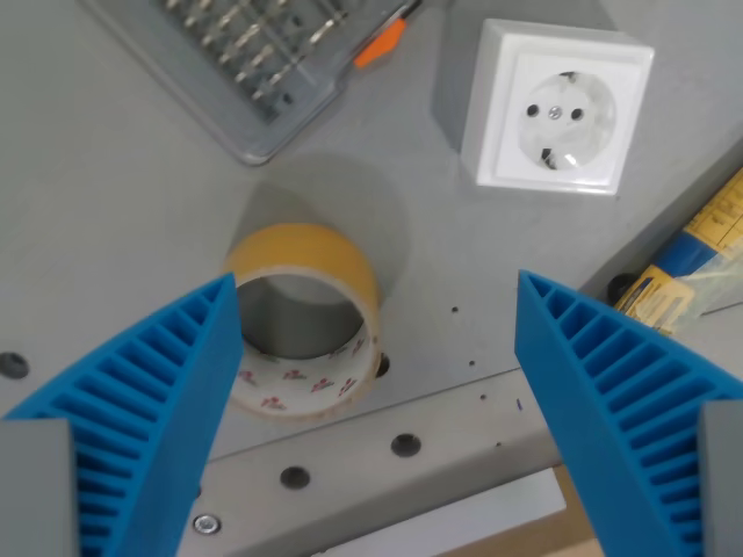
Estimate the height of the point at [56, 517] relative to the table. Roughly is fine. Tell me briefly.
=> Its height is 268 mm.
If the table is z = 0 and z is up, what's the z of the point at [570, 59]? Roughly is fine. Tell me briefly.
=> Its height is 48 mm.
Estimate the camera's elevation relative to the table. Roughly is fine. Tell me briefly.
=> The camera is at 332 mm.
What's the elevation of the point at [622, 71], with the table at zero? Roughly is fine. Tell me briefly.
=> Its height is 49 mm.
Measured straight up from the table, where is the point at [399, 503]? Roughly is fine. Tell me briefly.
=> Its height is 0 mm.
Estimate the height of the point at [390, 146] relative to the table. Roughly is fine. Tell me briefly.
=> It's 0 mm up.
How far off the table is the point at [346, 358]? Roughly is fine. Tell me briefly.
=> It's 19 mm up.
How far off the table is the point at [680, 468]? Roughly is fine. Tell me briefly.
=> It's 258 mm up.
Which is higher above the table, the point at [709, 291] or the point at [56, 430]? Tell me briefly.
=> It's the point at [56, 430].
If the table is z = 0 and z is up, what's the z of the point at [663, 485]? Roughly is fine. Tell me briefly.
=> Its height is 259 mm.
